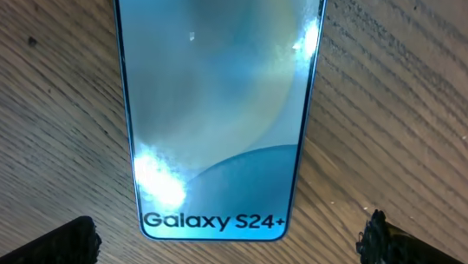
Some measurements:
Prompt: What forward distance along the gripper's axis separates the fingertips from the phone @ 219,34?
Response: Around 1.5 inches forward.

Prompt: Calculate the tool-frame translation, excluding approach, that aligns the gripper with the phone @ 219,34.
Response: You'd move 0.2 inches left and 2.3 inches up.

